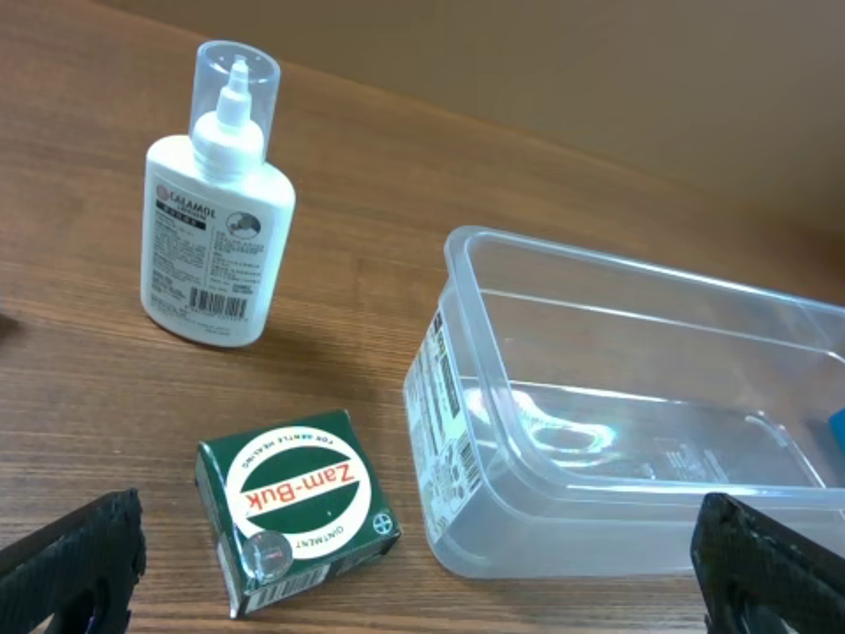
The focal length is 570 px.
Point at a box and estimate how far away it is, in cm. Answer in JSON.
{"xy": [305, 525], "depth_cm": 21.0}
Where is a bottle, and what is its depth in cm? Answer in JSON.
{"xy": [219, 196], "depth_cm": 22.5}
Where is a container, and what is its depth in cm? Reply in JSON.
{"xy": [629, 386], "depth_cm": 36.3}
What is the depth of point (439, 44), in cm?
55.5
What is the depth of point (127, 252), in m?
0.31
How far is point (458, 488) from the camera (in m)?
0.22
